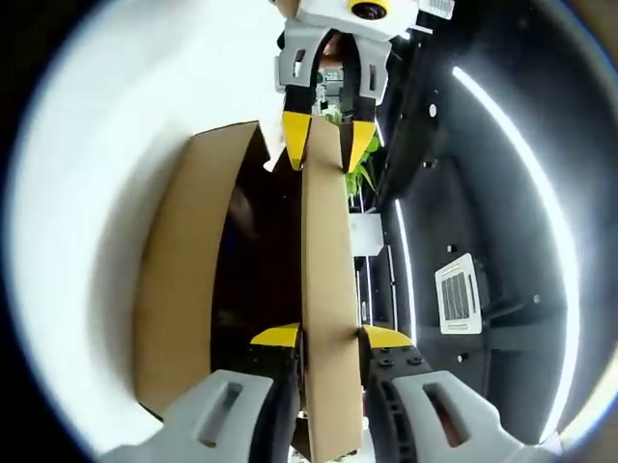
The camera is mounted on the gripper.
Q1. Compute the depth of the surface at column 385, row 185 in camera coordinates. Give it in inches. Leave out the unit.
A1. 189.7

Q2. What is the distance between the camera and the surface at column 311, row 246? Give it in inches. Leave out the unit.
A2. 5.3

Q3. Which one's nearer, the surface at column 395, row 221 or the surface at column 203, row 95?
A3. surface at column 203, row 95

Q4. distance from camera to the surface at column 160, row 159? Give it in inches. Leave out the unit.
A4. 5.6

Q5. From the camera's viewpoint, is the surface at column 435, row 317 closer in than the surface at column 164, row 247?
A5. no

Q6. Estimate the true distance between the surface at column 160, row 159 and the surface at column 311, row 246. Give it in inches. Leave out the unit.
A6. 6.8

